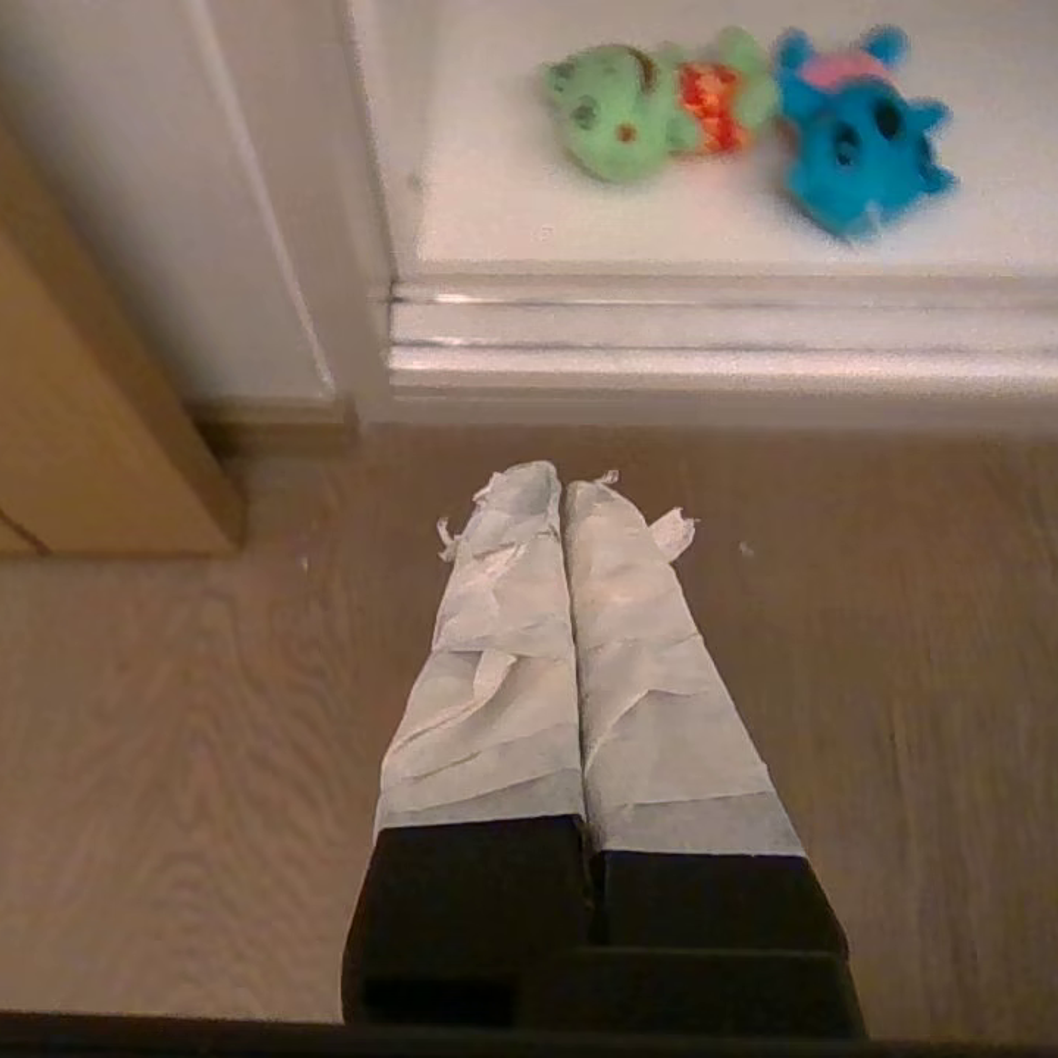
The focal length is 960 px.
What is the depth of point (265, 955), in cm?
64.7
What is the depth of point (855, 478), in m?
0.757
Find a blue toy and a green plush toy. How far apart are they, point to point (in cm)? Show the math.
Blue toy: pixel (867, 171), depth ≈ 68.8 cm
Green plush toy: pixel (645, 108), depth ≈ 71.5 cm
Gap in the image plane ≈ 16.6 cm
Depth gap = 71.5 - 68.8 = 2.7 cm
Total distance = sqrt(gap in the image plane^2 + depth gap^2) = sqrt(16.6^2 + 2.7^2) = 16.8 cm
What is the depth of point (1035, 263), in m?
0.734
